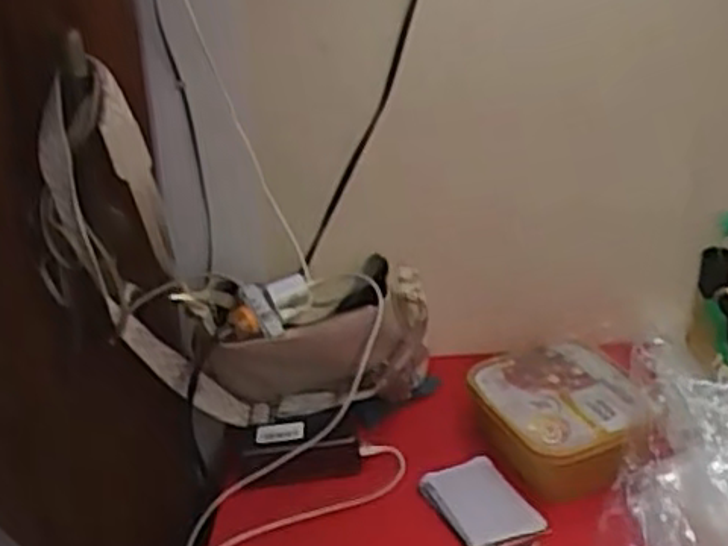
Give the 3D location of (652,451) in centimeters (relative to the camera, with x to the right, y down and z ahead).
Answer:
(27.1, 16.7, 88.2)

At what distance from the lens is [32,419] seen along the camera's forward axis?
1149mm

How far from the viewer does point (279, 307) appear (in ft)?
3.57

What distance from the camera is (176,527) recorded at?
3.842ft

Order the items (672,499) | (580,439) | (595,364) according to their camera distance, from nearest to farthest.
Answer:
(672,499), (580,439), (595,364)

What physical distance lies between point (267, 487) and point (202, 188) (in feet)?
1.18

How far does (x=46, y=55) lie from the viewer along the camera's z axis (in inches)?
39.64

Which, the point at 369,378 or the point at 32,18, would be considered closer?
the point at 32,18

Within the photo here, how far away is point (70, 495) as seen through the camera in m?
1.17

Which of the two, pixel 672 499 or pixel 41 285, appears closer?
pixel 672 499

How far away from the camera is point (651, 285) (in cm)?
151.1

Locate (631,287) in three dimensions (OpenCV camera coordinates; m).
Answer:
(0.437, 0.024, 1.534)

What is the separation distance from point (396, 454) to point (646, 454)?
291 millimetres

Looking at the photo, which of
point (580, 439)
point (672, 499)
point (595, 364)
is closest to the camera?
point (672, 499)

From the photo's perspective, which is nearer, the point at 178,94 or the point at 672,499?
the point at 672,499

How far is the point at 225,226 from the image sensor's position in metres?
1.17

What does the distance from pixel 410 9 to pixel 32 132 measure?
47.0 cm

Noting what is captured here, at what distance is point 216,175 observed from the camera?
44.55 inches

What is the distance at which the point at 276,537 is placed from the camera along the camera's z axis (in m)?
0.97

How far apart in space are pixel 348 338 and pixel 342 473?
0.15m

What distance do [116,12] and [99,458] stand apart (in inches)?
20.53

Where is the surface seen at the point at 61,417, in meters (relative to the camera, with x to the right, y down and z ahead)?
(-0.358, 0.172, 1.148)

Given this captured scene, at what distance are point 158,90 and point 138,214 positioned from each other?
0.518ft
